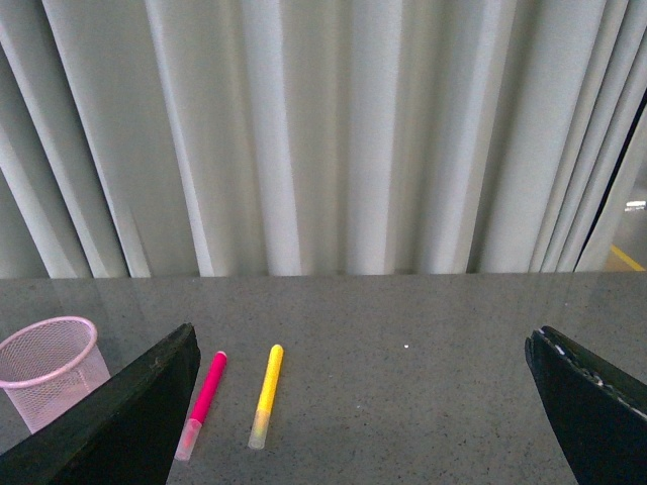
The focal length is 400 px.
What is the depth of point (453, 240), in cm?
62.6
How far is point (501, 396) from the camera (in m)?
0.434
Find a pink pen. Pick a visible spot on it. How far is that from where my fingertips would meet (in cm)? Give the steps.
Where the fingertips would meet: at (355, 338), depth ≈ 10.0 cm
Pink pen: at (192, 428), depth ≈ 39.8 cm
Forward = object depth − fingertip depth = 39.8 − 10.0 = 29.8 cm
Right of the fingertips ≈ -13.9 cm
Down from the fingertips ≈ 15.8 cm
Straight-line distance = √(forward² + right² + down²) = √(29.8² + (-13.9)² + 15.8²) = 36.5 cm
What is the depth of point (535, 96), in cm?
51.4
